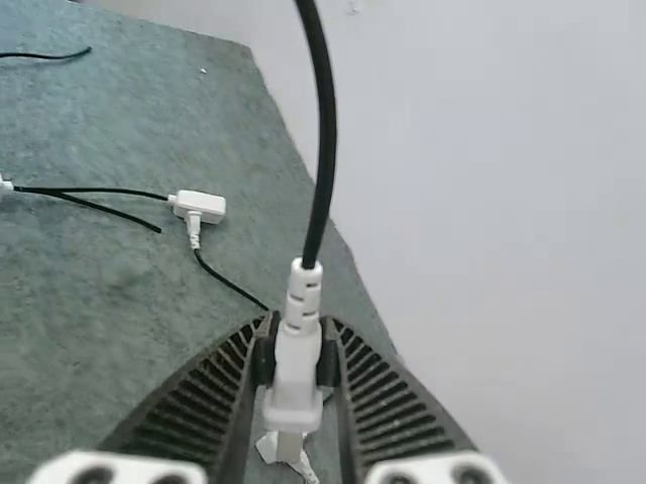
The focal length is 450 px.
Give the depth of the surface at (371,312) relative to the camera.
Approximately 56.6 centimeters.
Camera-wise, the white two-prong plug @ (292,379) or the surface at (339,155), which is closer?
The white two-prong plug @ (292,379).
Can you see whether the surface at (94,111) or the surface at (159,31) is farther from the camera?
The surface at (159,31).
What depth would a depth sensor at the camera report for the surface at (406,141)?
Approximately 52.6 centimeters.
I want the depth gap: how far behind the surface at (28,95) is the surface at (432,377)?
Approximately 8.4 centimeters.
